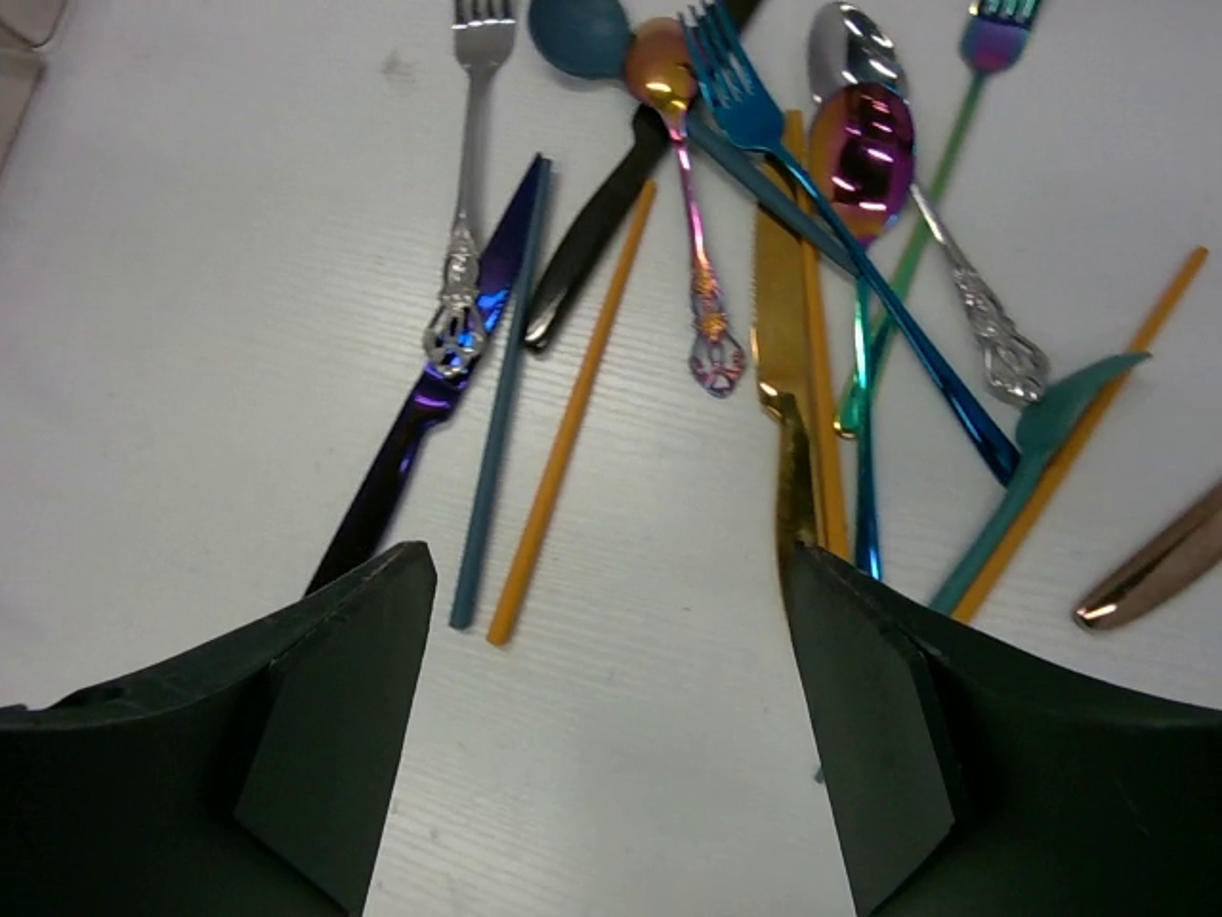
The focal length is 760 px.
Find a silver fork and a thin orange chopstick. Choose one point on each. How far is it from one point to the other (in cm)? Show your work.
Silver fork: at (485, 46), depth ≈ 31.8 cm
Thin orange chopstick: at (503, 625), depth ≈ 27.1 cm
Difference across the image ≈ 23.6 cm
Depth difference = 31.8 - 27.1 = 4.7 cm
Total distance = √(difference across the image² + depth difference²) = √(23.6² + 4.7²) = 24.1 cm
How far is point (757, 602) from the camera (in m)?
0.262
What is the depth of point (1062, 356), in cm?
25.9
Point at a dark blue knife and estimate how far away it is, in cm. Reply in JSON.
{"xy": [434, 396], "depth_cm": 29.2}
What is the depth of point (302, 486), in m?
0.299
